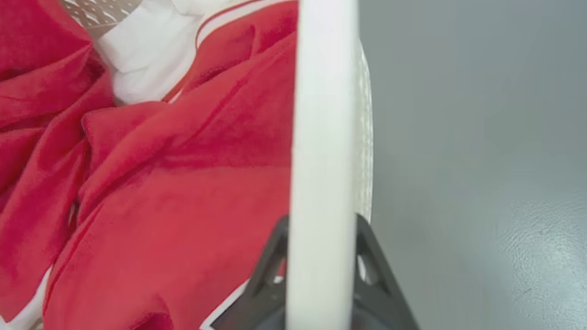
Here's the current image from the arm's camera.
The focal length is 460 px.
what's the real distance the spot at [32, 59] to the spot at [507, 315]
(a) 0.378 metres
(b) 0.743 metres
(a) 0.378 metres
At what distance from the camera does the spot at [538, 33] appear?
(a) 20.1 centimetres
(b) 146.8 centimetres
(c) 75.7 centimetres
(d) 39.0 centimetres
(d) 39.0 centimetres
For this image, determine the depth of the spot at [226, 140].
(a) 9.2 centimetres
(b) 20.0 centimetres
(b) 20.0 centimetres
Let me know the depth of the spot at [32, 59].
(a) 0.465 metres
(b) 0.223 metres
(b) 0.223 metres
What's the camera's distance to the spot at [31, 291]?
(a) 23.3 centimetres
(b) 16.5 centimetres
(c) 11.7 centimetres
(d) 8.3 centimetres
(a) 23.3 centimetres
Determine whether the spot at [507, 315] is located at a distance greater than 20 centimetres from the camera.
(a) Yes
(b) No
(a) Yes
